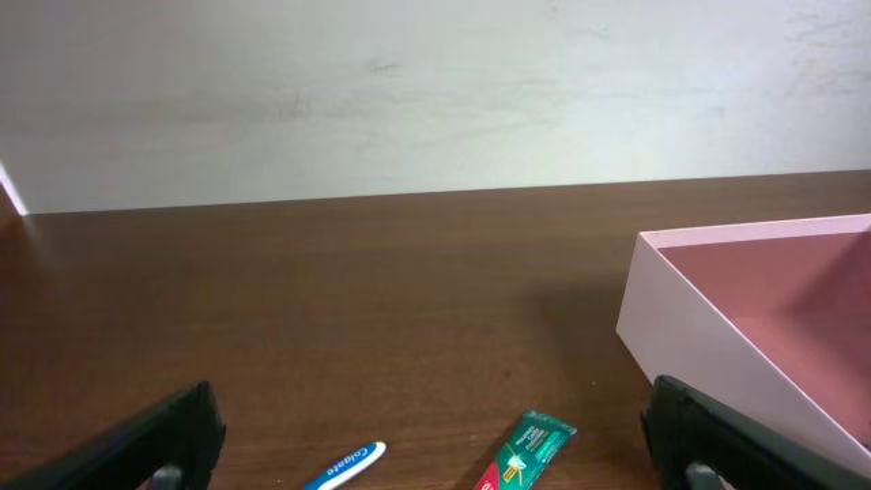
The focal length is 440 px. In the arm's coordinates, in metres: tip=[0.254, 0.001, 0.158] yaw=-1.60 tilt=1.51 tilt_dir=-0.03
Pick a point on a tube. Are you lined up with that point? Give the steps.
Tube: at (526, 453)
Where the gripper would land if it went straight down: below the image
Offset right in the image ≈ 0.048 m
Offset up in the image ≈ 0.096 m
Image right, in the arm's axes = (cos(yaw), sin(yaw)) = (cos(-1.60), sin(-1.60)) = (-0.029, -1.000)
Image up, in the arm's axes = (-sin(yaw), cos(yaw)) = (1.000, -0.029)
Move = offset right × image right + offset up × image up = 0.048 × (-0.029, -1.000) + 0.096 × (1.000, -0.029) = (0.095, -0.051) m
Goal = tip + move = (0.254, 0.001) + (0.095, -0.051) = (0.349, -0.050) m
Length of the move = √(0.095² + (-0.051)²) = 0.108 m
Lined up (within 0.02 m)? 0.108 ≥ 0.02, so no
